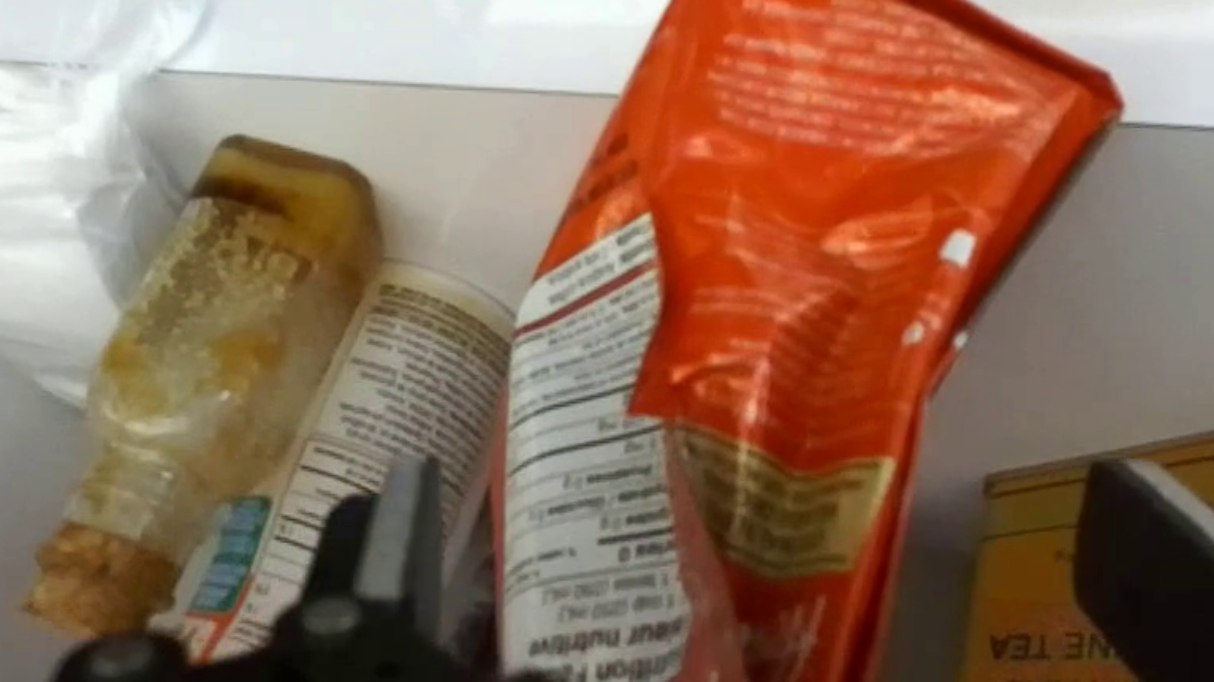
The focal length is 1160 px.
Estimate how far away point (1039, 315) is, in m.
0.241
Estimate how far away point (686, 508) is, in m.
0.155
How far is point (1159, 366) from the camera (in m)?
0.246
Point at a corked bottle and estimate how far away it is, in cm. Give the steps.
Pixel: (227, 336)
Edge pixels: (106, 348), (292, 439)
Span in the image = sqrt((292 - 106)^2 + (439 - 348)^2) = 207 px
Physical span ≈ 4.6 cm
Distance from the camera = focal length * physical span / span in the image = 1160 * 4.6 / 207 = 25.8 cm
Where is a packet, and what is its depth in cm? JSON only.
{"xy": [853, 130], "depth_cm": 16.7}
